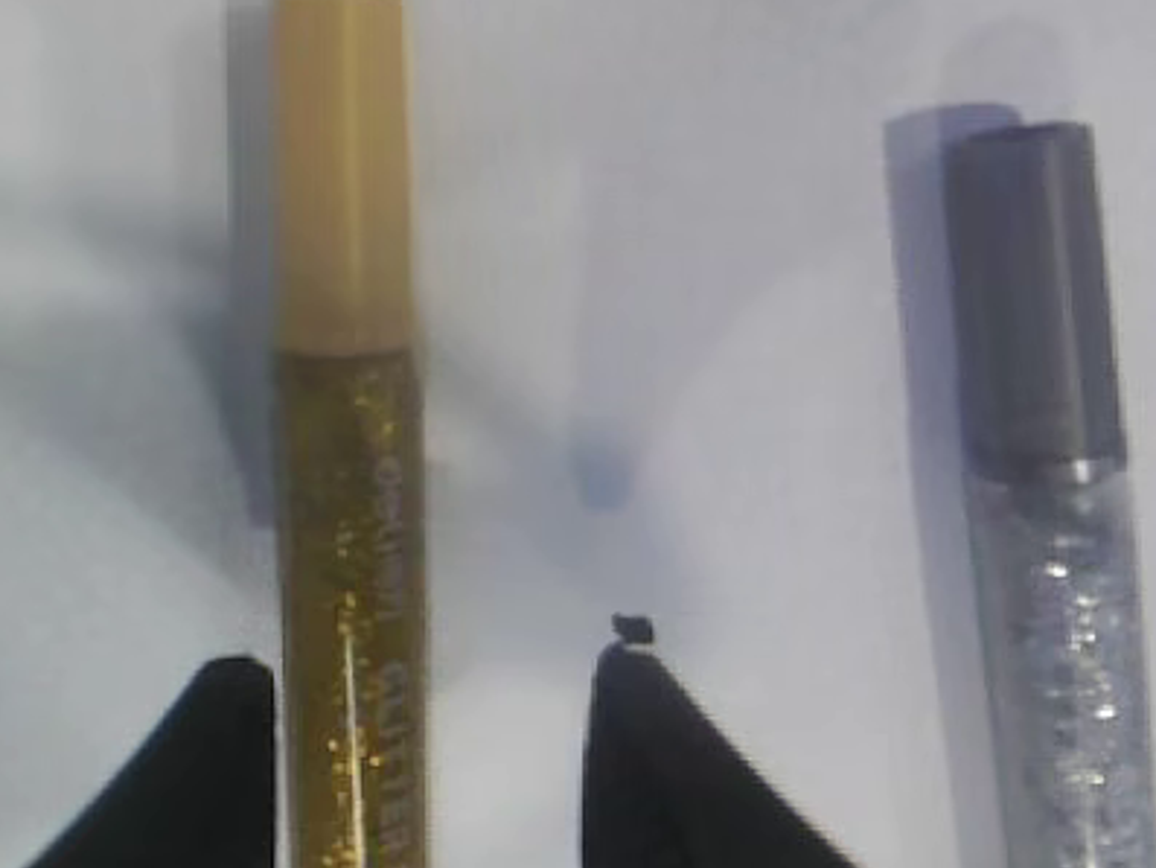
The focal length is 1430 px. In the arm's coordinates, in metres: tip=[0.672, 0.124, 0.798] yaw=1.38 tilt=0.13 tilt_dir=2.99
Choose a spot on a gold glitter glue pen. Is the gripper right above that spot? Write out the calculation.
Gold glitter glue pen: at (339, 62)
Spot straight below the gripper: (429, 669)
Gap right in the image ≈ -0.008 m
Gap up in the image ≈ 0.057 m
Image right, in the arm's axes = (cos(yaw), sin(yaw)) = (cos(1.38), sin(1.38)) = (0.190, 0.982)
Image up, in the arm's axes = (-sin(yaw), cos(yaw)) = (-0.982, 0.190)
Move = gap right · image right + gap up · image up = -0.008 · (0.190, 0.982) + 0.057 · (-0.982, 0.190) = (-0.057, 0.003) m
New position = tip + move = (0.672, 0.124) + (-0.057, 0.003) = (0.615, 0.127) m
Length of the move = √((-0.057)² + 0.003²) = 0.057 m
Lined up (within 0.02 m)? 0.057 ≥ 0.02, so no
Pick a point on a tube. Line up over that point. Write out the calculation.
Tube: at (1038, 383)
Spot straight below the gripper: (429, 669)
Gap right in the image ≈ 0.057 m
Gap up in the image ≈ 0.027 m
Image right, in the arm's axes = (cos(yaw), sin(yaw)) = (cos(1.38), sin(1.38)) = (0.190, 0.982)
Image up, in the arm's axes = (-sin(yaw), cos(yaw)) = (-0.982, 0.190)
Move = gap right · image right + gap up · image up = 0.057 · (0.190, 0.982) + 0.027 · (-0.982, 0.190) = (-0.016, 0.061) m
New position = tip + move = (0.672, 0.124) + (-0.016, 0.061) = (0.656, 0.185) m
Length of the move = √((-0.016)² + 0.061²) = 0.063 m
Lined up before the move (within 0.02 m)? 0.063 ≥ 0.02, so no
